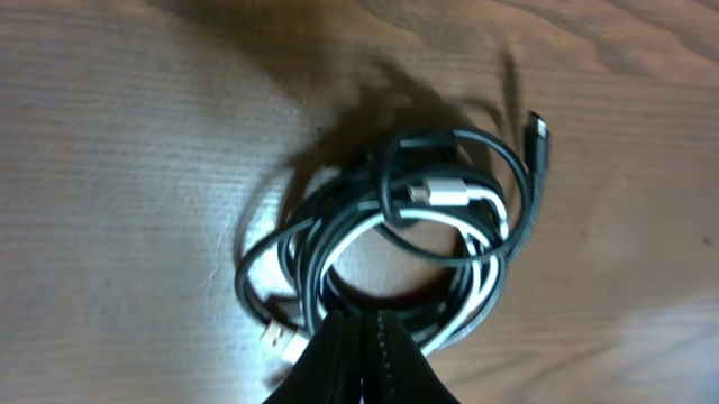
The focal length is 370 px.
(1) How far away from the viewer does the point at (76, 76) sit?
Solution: Somewhere near 11.3 cm.
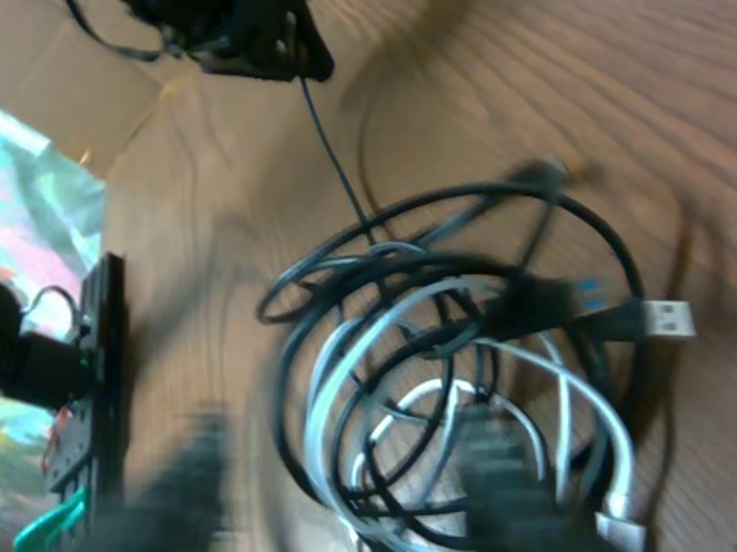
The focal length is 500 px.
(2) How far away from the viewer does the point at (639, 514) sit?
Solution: Somewhere near 17.3 cm.
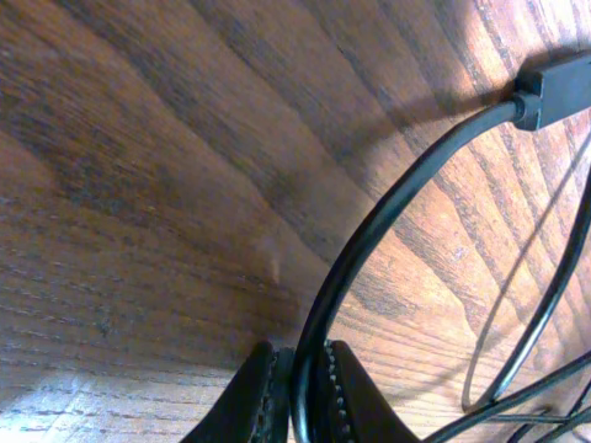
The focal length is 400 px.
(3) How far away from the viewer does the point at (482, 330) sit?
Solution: Somewhere near 16.0 cm.
